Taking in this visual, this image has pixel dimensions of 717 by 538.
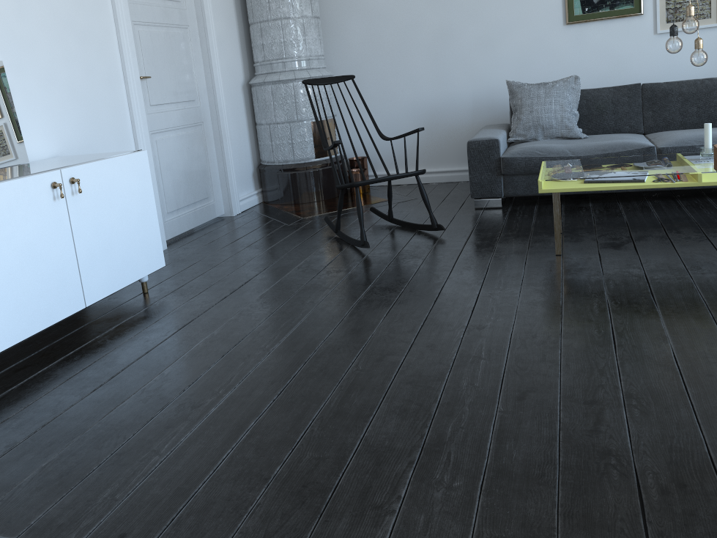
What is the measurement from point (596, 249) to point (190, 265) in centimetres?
225

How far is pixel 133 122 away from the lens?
3940 mm

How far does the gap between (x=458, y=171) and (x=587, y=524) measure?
433 cm

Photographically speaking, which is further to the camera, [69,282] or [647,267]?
[647,267]

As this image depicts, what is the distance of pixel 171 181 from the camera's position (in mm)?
4448

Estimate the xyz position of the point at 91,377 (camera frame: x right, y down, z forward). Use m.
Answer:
(-0.99, 0.39, 2.43)

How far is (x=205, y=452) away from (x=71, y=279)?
1.28 m

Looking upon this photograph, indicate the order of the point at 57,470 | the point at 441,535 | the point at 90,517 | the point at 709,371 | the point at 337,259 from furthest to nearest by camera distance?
the point at 337,259, the point at 709,371, the point at 57,470, the point at 90,517, the point at 441,535

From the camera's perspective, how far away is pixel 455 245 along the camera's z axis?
3631 mm

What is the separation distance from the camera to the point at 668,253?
10.2 ft

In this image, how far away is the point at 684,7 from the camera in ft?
15.3

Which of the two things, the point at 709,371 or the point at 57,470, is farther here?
the point at 709,371

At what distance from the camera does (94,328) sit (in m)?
2.93

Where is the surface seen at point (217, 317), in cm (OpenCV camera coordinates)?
(-63, 21, 292)

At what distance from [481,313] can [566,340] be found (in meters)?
0.40

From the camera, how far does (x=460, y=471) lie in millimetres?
1660

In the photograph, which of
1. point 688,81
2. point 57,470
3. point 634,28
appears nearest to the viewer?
point 57,470

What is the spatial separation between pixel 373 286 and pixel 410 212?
161 cm

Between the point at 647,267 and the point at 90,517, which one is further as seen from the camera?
the point at 647,267

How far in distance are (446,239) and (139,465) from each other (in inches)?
92.2

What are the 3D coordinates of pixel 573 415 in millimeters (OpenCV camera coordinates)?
(594, 400, 1852)

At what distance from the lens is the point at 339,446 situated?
1823 millimetres

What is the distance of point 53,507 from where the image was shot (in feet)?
5.56
